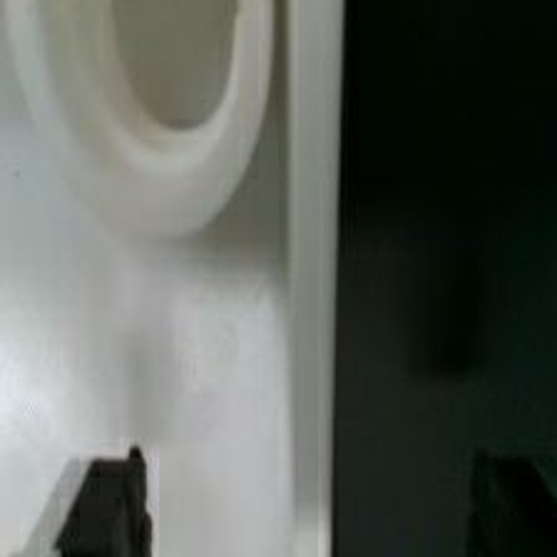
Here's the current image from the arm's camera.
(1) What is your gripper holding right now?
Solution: Nothing visible
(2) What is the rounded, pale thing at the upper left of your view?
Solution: A white ring-shaped object, possibly a handle
(3) Calculate the distance from the spot at (155, 100) to the surface at (438, 212). [cm] Answer in JSON.
Solution: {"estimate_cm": 6.6}
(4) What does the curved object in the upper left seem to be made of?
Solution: Smooth plastic, by its look
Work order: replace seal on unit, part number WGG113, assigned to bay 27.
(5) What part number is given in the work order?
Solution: WGG113
